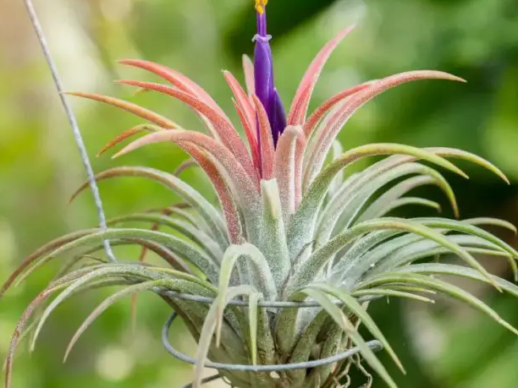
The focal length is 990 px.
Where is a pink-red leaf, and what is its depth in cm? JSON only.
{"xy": [353, 107], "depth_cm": 19.0}
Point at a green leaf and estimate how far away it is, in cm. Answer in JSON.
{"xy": [444, 289], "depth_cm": 17.5}
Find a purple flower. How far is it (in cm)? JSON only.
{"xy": [266, 68], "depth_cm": 19.2}
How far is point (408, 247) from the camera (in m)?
0.195
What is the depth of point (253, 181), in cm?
19.2
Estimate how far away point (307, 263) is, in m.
0.185
